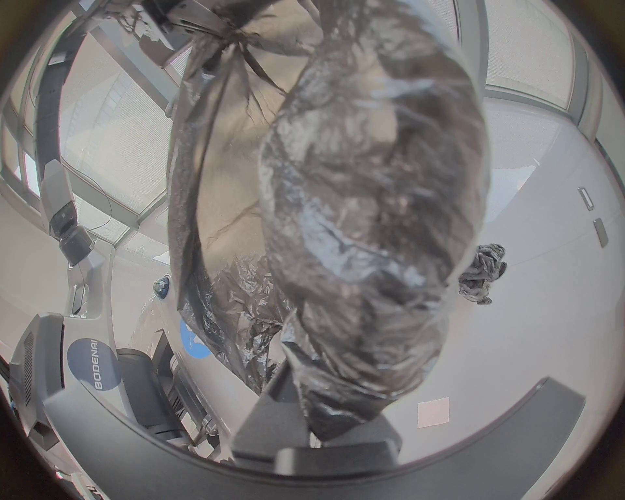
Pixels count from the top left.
So how far away from us is the spot at pixel 456,331 in this picture?
Answer: 27.1 centimetres
distance from camera to the spot at pixel 456,316?
Answer: 28.2 centimetres
How far are the spot at pixel 456,316 and the spot at pixel 456,331 from each other?
Answer: 3.4 centimetres
